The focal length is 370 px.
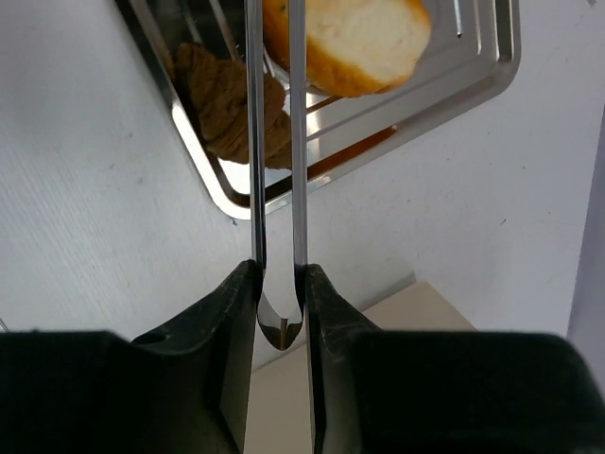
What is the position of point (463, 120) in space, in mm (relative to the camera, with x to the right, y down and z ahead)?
(180, -118, 395)

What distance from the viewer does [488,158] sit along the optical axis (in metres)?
0.43

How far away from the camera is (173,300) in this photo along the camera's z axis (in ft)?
1.10

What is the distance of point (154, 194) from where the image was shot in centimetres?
29.8

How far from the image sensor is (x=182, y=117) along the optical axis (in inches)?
10.99

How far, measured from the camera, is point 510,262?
0.51 metres

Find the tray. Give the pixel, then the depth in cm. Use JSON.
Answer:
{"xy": [473, 66], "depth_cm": 37.3}

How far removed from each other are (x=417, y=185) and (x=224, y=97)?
0.24m

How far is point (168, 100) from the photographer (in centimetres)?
27.4

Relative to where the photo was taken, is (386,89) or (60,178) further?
(386,89)

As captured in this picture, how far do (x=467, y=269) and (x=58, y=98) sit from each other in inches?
18.46

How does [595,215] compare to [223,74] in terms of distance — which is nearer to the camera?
[223,74]

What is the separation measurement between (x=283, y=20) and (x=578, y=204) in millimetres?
513

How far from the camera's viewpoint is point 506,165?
1.454ft

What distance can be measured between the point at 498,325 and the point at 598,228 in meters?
0.21

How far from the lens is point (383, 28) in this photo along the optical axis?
0.26 meters

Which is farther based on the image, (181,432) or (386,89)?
(386,89)

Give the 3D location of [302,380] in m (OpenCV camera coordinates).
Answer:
(0.007, 0.150, 0.371)
